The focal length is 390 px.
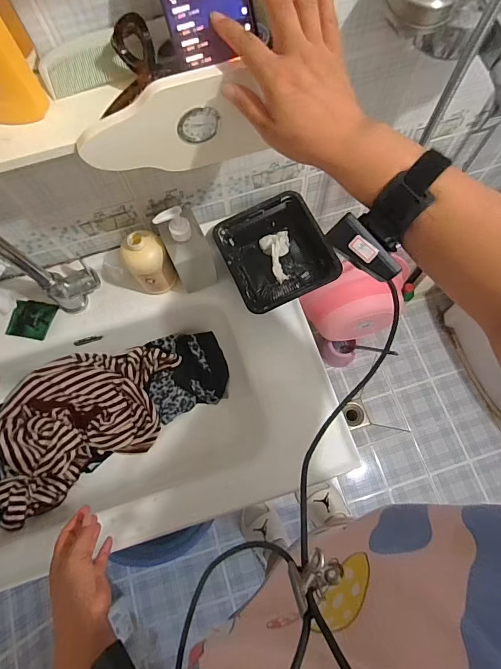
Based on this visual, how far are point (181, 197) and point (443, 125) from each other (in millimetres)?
487

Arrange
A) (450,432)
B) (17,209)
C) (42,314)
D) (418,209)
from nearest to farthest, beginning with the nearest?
(418,209) < (17,209) < (42,314) < (450,432)

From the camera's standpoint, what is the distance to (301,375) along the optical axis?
2.255 feet

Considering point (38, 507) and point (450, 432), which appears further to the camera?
point (450, 432)

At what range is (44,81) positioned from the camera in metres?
0.40

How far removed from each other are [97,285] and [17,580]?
549mm

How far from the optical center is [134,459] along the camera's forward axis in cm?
77.3

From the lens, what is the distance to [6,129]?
388mm

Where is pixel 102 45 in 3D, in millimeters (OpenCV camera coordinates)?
(-148, -290, 394)

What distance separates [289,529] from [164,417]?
0.73 metres

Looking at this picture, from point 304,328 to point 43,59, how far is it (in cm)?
50.4

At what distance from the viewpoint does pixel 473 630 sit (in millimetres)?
203

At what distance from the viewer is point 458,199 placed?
0.989ft

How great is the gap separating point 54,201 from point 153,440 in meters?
0.47

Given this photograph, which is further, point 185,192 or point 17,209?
point 185,192

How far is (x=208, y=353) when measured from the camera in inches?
31.51

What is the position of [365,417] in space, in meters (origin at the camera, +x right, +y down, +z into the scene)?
(0.414, 0.297, 1.407)

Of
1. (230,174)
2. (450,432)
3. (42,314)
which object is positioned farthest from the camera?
(450,432)

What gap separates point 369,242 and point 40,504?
0.72 meters

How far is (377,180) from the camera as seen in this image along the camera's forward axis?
320 mm

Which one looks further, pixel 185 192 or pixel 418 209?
pixel 185 192

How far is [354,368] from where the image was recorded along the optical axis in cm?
147.5

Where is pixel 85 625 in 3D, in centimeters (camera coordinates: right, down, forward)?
(-17.5, 30.8, 41.5)
